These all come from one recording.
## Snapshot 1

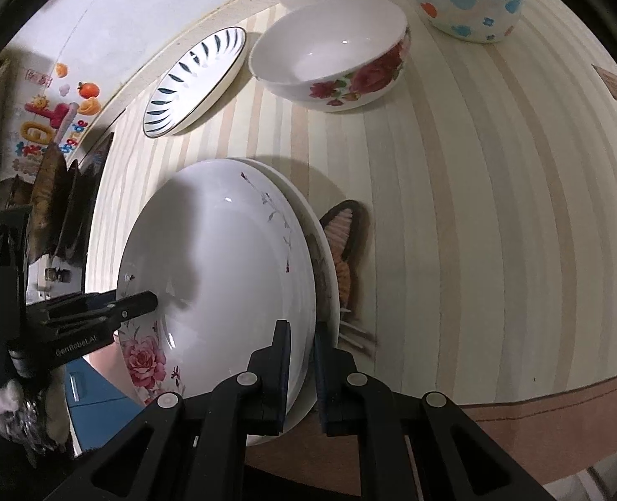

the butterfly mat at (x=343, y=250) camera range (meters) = 0.156
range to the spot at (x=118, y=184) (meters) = 0.325
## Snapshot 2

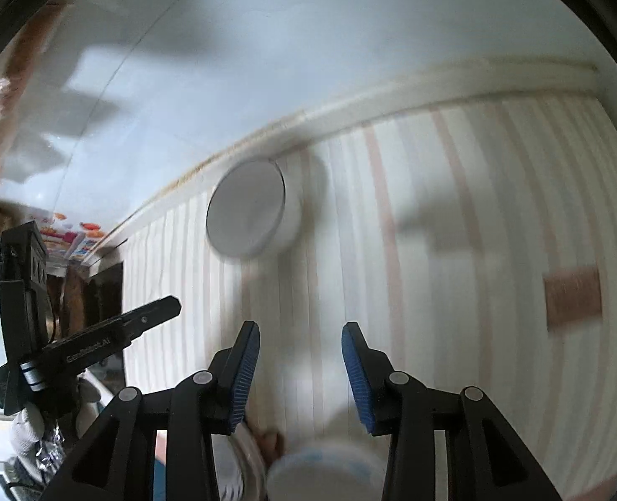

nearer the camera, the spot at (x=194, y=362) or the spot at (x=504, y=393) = spot at (x=504, y=393)
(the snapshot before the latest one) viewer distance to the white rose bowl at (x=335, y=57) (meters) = 0.184
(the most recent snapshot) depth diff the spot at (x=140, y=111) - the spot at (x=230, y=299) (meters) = -0.107
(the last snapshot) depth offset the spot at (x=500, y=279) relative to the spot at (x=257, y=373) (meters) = -0.103
